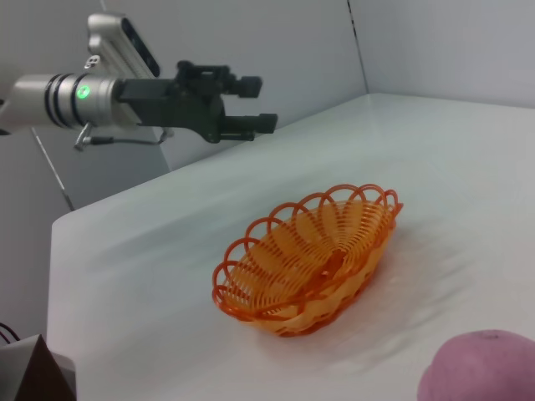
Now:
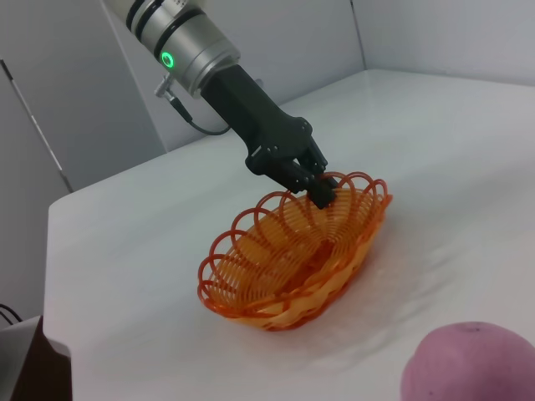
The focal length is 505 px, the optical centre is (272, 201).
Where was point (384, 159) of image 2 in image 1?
[392, 175]
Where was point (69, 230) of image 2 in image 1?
[74, 243]
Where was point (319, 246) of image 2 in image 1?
[331, 255]
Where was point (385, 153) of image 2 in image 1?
[392, 169]
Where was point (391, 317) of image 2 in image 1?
[406, 322]
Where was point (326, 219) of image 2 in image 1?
[337, 230]
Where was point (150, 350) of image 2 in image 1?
[160, 356]
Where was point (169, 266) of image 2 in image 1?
[177, 277]
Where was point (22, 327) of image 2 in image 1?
[20, 345]
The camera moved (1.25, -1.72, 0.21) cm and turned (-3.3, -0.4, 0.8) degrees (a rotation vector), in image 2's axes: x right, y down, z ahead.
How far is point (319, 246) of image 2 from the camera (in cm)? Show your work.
Match in image 1: (331, 255)
Lens distortion: small
Without the rotation = (331, 255) rotated by (3.3, 0.4, -0.8) degrees = (335, 225)
Shift in y = 225 - 246 = -21 px
Pixels from centre = 225 - 201 = 24 px
Depth = (focal length * move down - pixels from centre * move ahead) / shift = (505 * (-1.72) - 24 * 0.21) / (-21) = (-868.6 - 5.04) / (-21) = -873.64 / (-21) = 41.6 cm
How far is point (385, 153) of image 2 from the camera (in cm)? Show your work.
Match in image 1: (392, 169)
Lens distortion: small
Without the rotation = (392, 169) rotated by (3.3, 0.4, -0.8) degrees = (396, 138)
Shift in y = 138 - 153 = -15 px
Pixels from centre = 138 - 201 = -63 px
Depth = (focal length * move down - pixels from centre * move ahead) / shift = (505 * (-1.72) - (-63) * 0.21) / (-15) = (-868.6 - (-13.23)) / (-15) = -855.37 / (-15) = 57.0 cm
